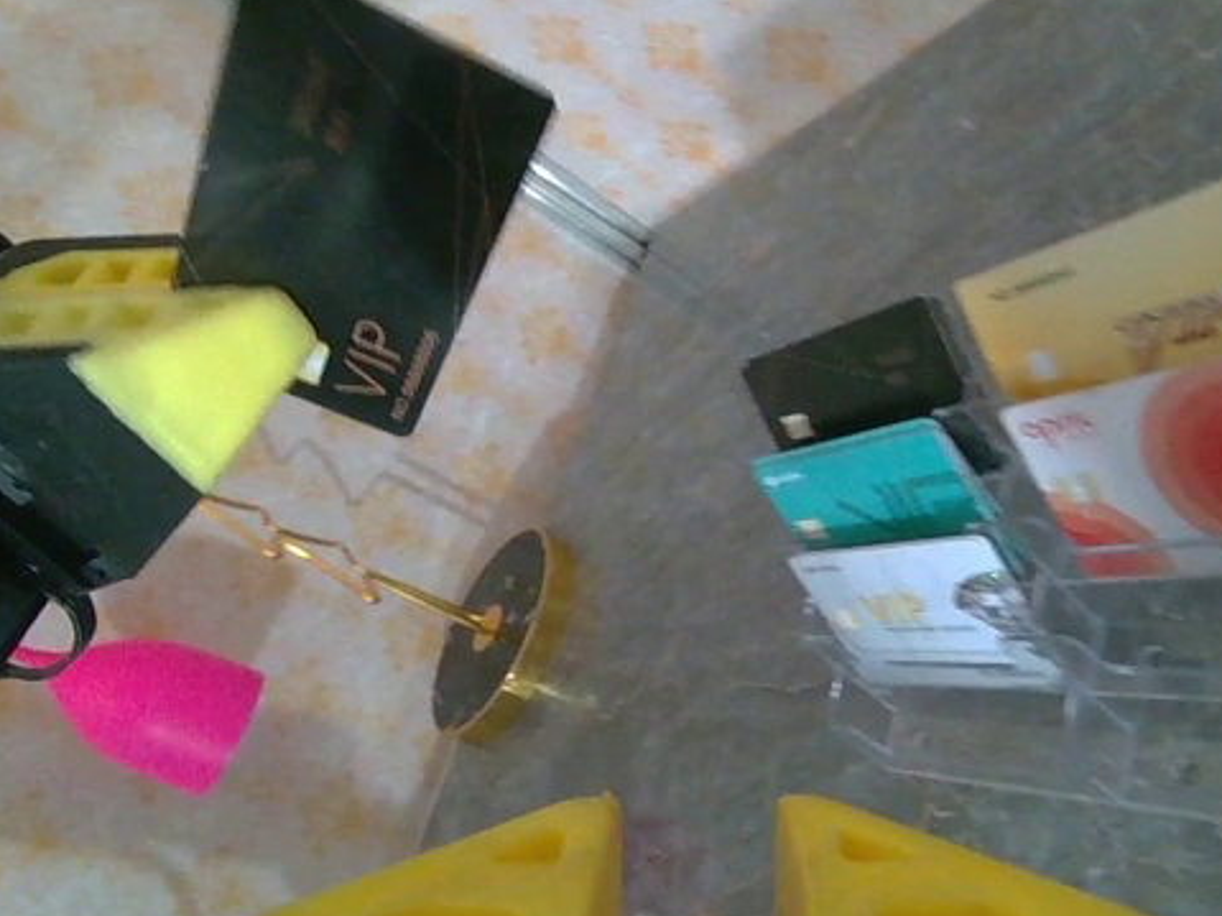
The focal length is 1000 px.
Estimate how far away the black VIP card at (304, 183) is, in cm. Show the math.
Physical size ≈ 5.3 cm
Edge pixels: (204, 139), (487, 264)
Apparent size = √((487 − 204)² + (264 − 139)²) = 309 px
Depth = focal length × physical size ÷ apparent size = 1000 × 5.3 ÷ 309 = 17.2 cm
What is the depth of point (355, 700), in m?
0.76
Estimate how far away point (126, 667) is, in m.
0.59
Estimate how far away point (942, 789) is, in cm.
33.9
